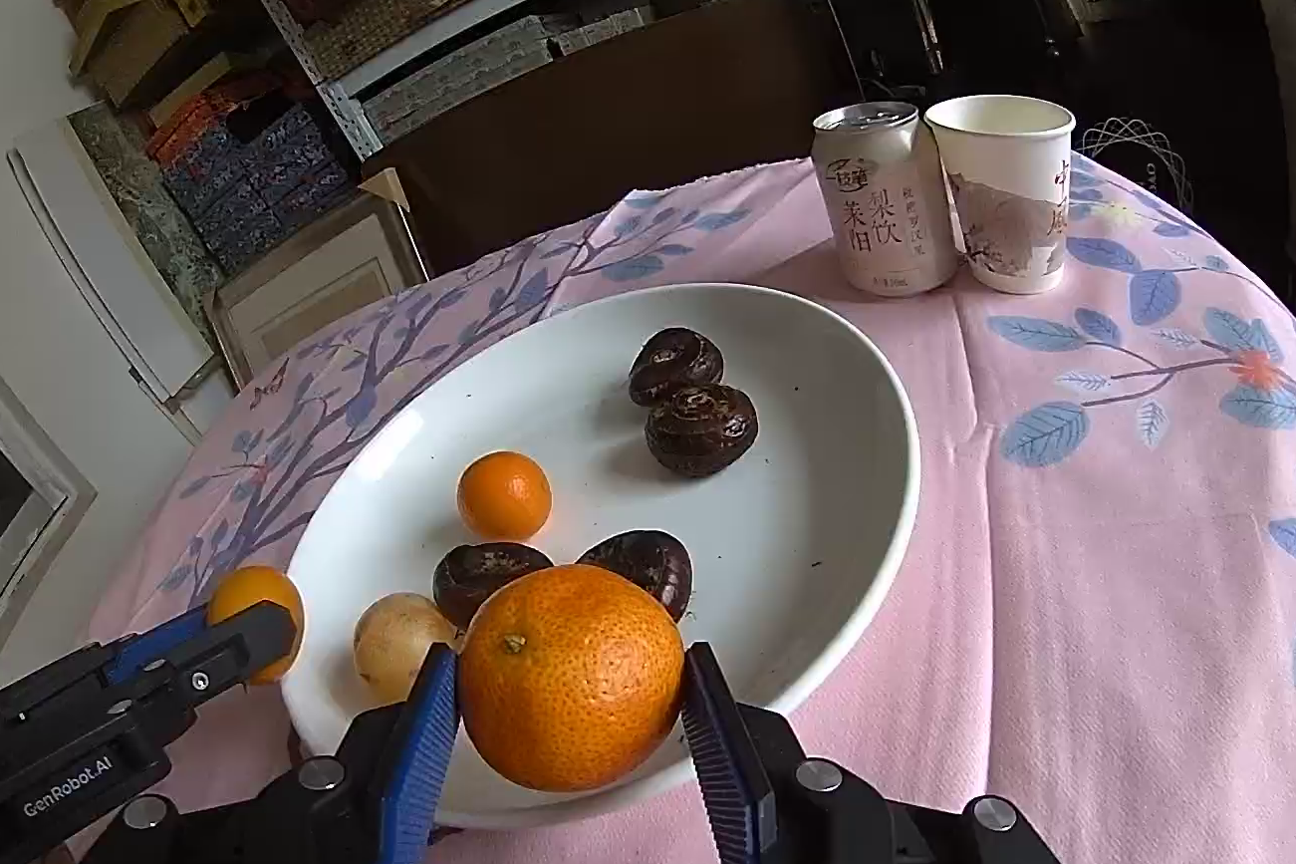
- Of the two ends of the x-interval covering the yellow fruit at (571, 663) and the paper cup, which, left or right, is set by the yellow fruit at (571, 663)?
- left
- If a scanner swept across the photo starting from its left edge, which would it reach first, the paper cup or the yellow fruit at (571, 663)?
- the yellow fruit
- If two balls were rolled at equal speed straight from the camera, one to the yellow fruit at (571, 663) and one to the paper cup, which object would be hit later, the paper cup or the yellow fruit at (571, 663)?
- the paper cup
